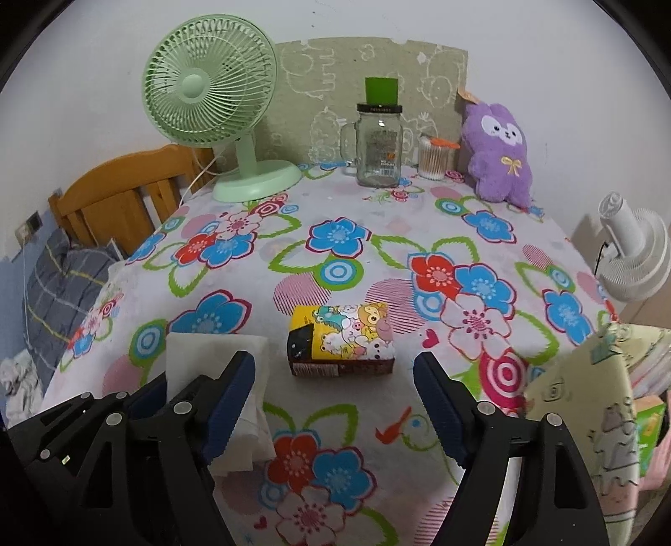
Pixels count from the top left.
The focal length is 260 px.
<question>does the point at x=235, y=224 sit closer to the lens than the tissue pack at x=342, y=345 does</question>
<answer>No</answer>
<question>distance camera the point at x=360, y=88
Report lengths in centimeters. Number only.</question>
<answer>38.8</answer>
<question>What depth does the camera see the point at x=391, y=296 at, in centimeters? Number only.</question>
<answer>22.6</answer>
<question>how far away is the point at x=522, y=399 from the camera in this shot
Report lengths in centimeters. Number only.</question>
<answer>14.3</answer>
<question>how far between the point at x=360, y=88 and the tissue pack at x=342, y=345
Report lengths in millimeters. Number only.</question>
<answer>478</answer>
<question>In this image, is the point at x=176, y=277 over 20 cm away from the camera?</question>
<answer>Yes</answer>
